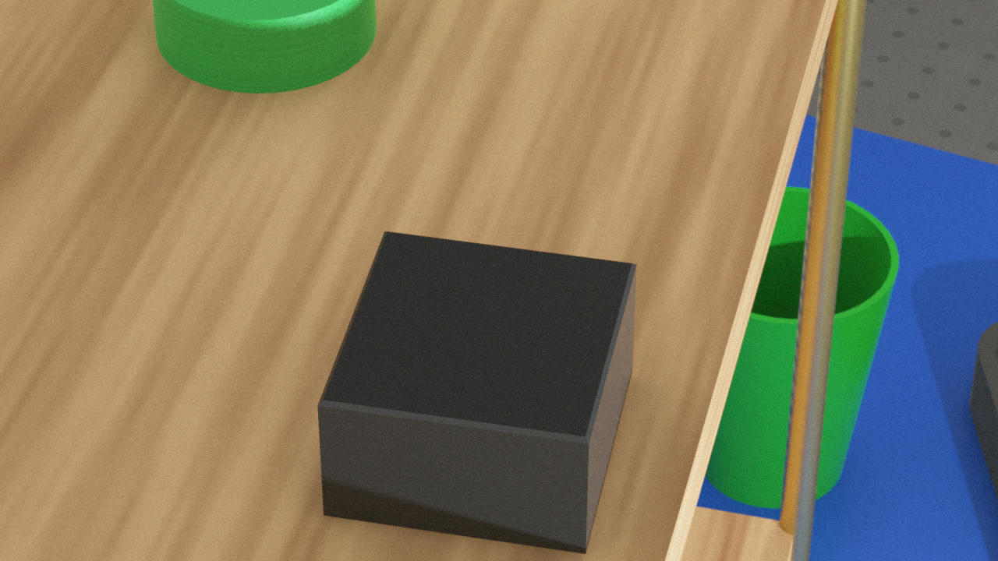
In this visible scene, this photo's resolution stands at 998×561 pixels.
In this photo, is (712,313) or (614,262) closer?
(614,262)

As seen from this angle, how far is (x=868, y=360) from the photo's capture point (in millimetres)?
1087

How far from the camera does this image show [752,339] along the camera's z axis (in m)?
1.056

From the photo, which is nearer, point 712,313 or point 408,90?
point 712,313

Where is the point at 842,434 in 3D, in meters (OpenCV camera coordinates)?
(0.138, 0.062, 1.108)

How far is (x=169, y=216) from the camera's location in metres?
0.560

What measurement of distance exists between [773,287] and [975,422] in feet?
0.357

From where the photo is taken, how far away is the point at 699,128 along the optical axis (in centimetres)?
58.3

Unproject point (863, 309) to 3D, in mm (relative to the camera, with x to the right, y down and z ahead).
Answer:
(139, 11, 1052)

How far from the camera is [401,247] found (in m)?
0.507

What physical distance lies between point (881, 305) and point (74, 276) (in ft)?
1.863

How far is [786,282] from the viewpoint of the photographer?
113.3 cm

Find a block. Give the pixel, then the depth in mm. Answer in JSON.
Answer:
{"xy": [479, 391], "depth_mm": 477}

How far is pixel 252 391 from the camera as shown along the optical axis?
0.519 metres

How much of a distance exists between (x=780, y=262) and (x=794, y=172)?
180 millimetres

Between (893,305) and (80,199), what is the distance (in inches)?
28.02

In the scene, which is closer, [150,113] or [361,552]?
[361,552]

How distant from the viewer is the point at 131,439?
0.508m
